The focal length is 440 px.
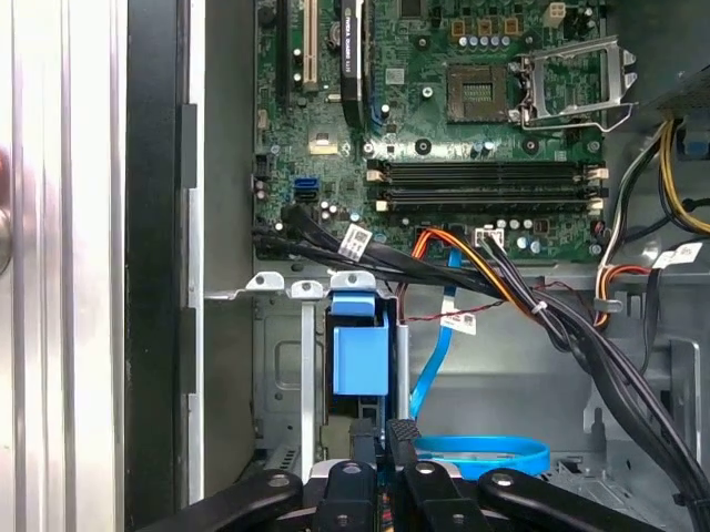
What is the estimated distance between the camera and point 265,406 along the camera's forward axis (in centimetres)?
32.7

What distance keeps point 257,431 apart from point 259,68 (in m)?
0.27

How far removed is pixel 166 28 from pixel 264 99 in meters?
0.16

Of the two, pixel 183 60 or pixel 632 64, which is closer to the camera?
pixel 183 60

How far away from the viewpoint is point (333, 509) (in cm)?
9.2

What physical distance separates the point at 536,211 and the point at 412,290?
0.10m

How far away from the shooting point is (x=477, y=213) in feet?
0.99

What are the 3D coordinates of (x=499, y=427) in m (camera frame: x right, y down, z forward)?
(0.109, 0.115, 0.323)

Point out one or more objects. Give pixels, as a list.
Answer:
- blue cable [470,453]

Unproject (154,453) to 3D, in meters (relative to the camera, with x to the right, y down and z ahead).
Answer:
(-0.071, 0.066, 0.157)

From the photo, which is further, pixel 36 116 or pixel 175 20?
pixel 36 116

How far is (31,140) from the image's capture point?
0.34 meters

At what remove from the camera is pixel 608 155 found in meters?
0.32

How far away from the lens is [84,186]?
0.34 meters

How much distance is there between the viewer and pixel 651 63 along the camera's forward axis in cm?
26.4

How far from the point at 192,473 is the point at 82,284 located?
0.24m

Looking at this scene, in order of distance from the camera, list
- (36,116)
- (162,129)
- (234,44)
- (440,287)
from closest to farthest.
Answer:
(162,129)
(234,44)
(440,287)
(36,116)

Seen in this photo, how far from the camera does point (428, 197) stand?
0.990 ft
